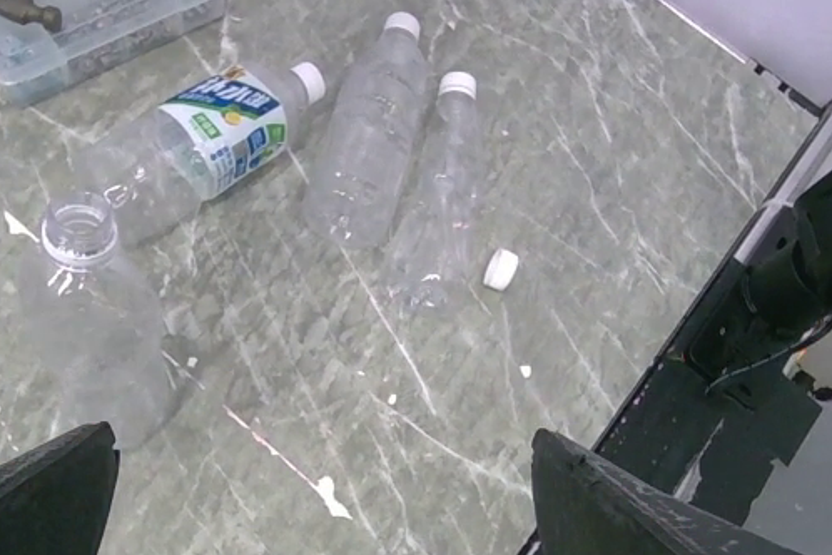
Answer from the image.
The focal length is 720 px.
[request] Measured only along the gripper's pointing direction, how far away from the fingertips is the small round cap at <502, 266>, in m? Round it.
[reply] 0.32 meters
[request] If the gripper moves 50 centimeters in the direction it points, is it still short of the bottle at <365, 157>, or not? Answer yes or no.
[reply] No
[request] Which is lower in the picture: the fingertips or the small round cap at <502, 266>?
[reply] The fingertips
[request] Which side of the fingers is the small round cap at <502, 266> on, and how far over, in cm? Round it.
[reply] Right by 12 centimeters
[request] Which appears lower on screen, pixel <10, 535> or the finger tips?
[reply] Pixel <10, 535>
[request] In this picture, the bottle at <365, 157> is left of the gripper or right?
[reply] Right
